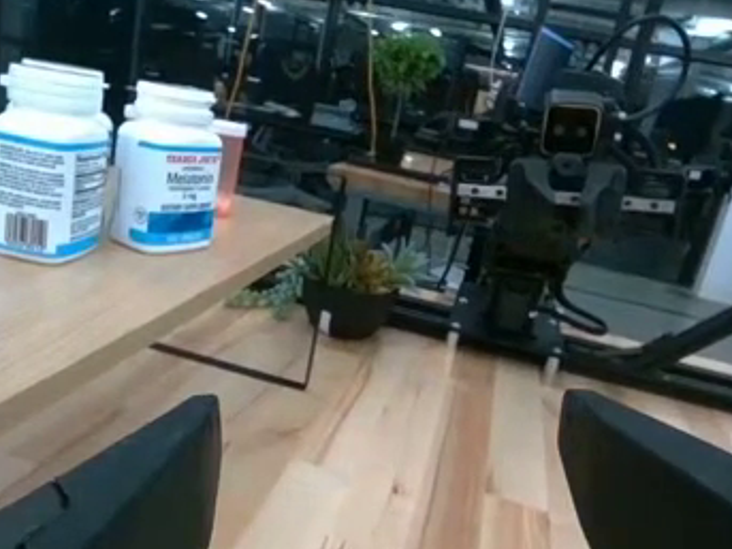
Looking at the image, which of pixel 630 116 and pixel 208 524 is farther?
pixel 630 116

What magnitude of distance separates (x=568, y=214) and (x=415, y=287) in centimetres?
29.4

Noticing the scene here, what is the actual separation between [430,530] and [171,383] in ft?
0.770

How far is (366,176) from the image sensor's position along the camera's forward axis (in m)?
2.117

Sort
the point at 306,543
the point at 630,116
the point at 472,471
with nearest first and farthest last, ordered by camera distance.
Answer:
1. the point at 306,543
2. the point at 472,471
3. the point at 630,116

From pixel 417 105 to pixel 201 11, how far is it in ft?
5.692

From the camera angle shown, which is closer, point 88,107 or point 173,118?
point 88,107

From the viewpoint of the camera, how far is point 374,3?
3.594 m

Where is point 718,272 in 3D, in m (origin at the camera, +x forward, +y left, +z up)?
(4.249, -2.101, 0.009)

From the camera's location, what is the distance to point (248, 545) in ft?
1.199

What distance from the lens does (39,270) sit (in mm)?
289

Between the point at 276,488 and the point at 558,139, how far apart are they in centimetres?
36.8

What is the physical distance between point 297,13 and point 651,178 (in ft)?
10.368

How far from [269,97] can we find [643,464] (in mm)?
3646

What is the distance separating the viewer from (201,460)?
90 millimetres

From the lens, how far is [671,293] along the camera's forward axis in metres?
4.439

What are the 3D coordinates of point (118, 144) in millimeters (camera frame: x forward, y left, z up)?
(341, 124, 65)

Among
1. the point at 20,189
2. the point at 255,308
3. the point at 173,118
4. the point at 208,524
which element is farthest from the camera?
the point at 255,308

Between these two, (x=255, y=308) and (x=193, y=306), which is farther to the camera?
(x=255, y=308)

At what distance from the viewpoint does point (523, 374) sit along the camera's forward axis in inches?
27.83

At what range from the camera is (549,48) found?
694 mm

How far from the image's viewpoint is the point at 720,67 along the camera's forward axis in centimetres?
405.5

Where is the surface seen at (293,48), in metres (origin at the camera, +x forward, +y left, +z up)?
(3.487, 0.368, 1.128)
